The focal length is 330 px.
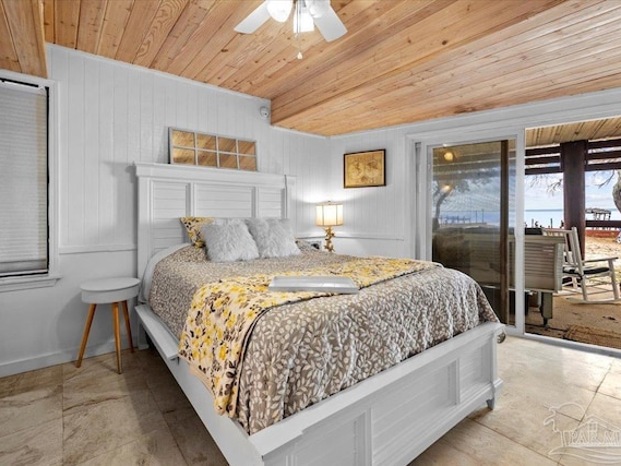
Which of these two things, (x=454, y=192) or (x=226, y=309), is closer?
(x=226, y=309)

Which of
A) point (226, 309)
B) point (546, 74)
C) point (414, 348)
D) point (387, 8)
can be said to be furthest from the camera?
point (546, 74)

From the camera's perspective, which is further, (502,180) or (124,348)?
(502,180)

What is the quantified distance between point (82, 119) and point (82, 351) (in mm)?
1851

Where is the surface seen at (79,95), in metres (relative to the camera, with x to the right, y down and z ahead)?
(-1.87, -1.11, 2.62)

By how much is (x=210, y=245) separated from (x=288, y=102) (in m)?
1.77

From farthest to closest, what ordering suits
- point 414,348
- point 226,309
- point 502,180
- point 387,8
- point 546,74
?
point 502,180 > point 546,74 > point 387,8 > point 414,348 > point 226,309

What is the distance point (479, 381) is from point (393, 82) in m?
2.22

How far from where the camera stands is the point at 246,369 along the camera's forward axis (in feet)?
4.03

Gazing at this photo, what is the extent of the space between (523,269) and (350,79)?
2505 millimetres

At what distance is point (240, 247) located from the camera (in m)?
2.79

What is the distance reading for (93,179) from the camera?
107 inches

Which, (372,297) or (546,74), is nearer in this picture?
(372,297)

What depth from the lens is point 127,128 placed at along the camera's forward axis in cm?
287

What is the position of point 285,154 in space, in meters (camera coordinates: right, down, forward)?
(-0.31, -0.96, 4.05)

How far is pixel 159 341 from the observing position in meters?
2.05

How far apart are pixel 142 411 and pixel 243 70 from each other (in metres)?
2.75

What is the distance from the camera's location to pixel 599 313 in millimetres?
4113

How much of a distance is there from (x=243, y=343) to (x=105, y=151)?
2.40 metres

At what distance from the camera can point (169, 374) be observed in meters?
2.42

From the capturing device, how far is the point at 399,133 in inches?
160

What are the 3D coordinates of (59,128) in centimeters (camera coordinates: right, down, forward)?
(-197, -82, 253)

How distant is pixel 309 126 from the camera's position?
3.93 meters
